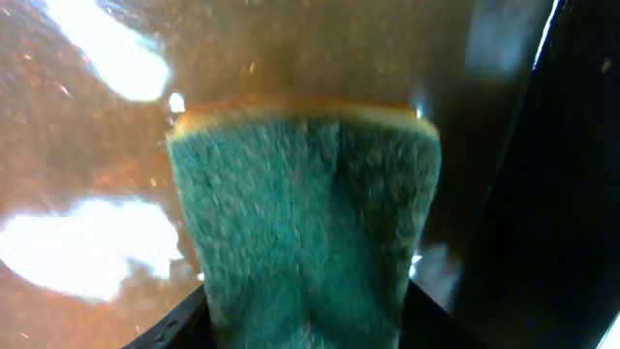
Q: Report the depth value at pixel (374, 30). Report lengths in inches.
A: 3.2 inches
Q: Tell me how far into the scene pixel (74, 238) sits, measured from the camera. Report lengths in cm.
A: 8.7 centimeters
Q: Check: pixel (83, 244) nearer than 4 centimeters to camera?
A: no
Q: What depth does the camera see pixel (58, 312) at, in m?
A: 0.094 meters
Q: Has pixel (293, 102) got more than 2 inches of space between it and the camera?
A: yes
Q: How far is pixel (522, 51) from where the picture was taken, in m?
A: 0.089 meters
